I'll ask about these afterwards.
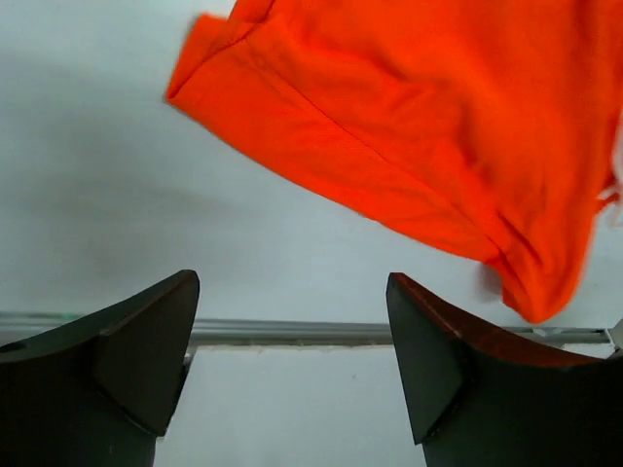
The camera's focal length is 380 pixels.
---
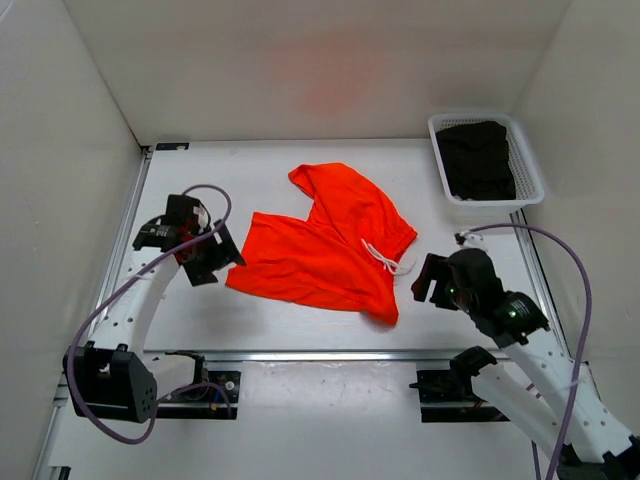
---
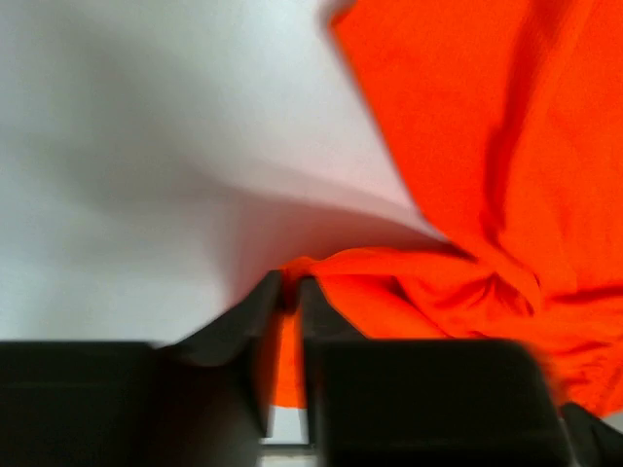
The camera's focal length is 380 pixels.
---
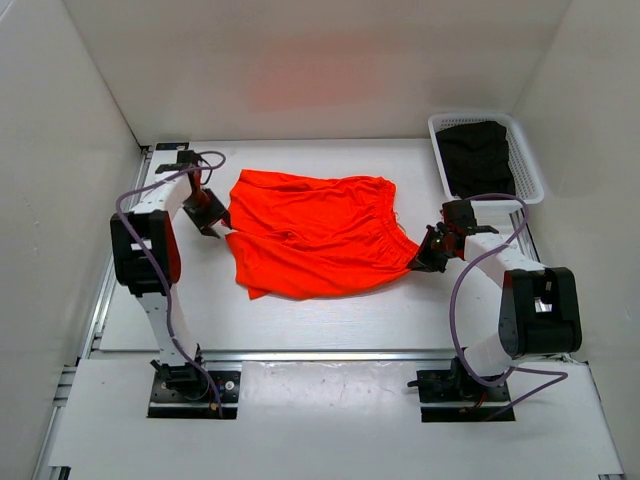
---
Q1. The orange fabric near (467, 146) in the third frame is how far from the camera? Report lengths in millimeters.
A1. 175

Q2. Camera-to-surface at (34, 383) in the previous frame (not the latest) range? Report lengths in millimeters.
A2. 32

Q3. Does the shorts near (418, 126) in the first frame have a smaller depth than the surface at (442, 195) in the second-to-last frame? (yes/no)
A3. no

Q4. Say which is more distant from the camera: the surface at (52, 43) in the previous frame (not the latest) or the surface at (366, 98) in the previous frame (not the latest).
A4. surface at (366, 98) in the previous frame (not the latest)

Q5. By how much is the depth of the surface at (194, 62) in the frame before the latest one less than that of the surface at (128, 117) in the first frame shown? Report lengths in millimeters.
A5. 80

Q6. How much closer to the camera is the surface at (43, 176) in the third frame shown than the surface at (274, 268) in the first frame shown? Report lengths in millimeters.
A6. 163

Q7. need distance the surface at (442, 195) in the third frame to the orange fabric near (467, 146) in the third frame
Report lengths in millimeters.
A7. 28

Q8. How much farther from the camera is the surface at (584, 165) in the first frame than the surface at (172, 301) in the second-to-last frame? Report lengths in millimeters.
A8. 120

